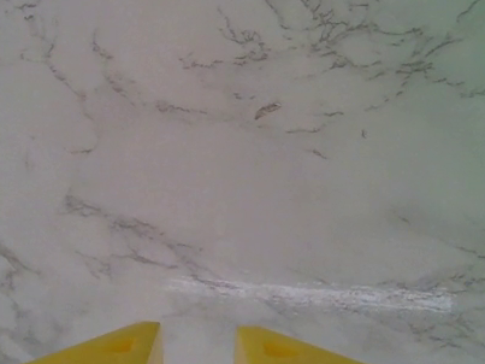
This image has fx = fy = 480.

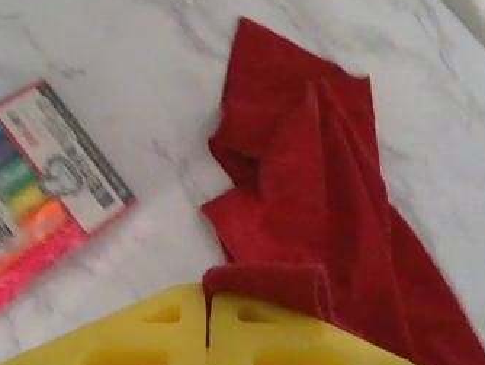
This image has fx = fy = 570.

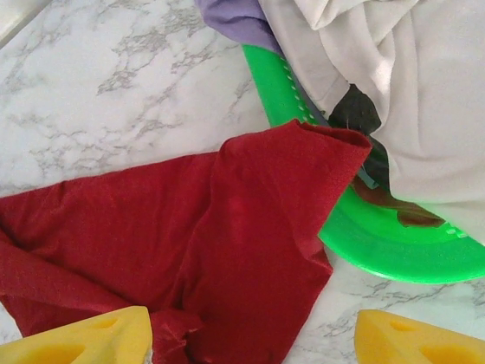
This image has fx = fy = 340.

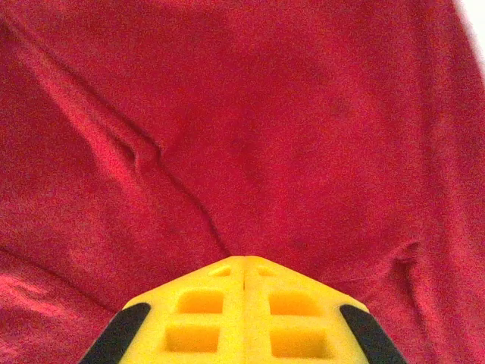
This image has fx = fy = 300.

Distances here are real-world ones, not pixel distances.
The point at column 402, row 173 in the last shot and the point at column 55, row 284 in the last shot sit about seventeen centimetres from each other.
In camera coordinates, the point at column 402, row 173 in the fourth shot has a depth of sixteen centimetres.
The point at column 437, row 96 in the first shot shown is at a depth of twenty-two centimetres.
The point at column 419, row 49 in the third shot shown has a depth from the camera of eighteen centimetres.
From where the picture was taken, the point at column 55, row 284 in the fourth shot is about twelve centimetres away.
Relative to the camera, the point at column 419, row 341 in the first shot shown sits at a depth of twenty-five centimetres.
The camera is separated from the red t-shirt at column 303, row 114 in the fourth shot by fourteen centimetres.
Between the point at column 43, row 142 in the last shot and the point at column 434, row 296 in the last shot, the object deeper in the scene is the point at column 434, row 296 in the last shot.
